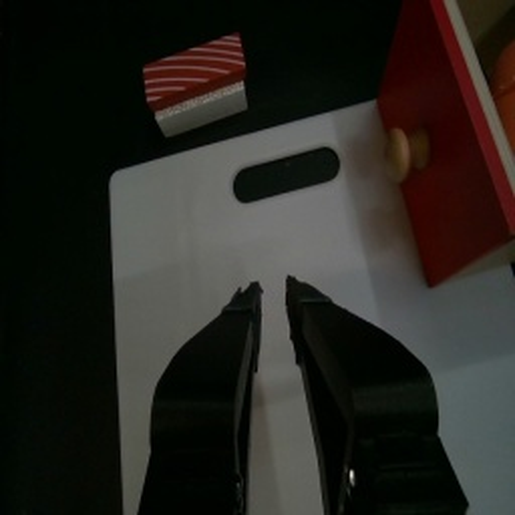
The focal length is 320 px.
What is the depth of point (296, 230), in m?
0.230
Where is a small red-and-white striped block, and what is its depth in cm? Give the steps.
Position in the image: (196, 81)
Endpoints: (149, 103), (244, 70)
Size in the image = sqrt((244 - 149)^2 + (103 - 70)^2) = 101 px
True size ≈ 7.3 cm
Depth = focal length * true size / size in the image = 320 * 7.3 / 101 = 23.1 cm
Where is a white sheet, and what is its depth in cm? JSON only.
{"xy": [192, 262], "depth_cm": 23.1}
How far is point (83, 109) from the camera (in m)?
0.273
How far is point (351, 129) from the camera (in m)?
0.246
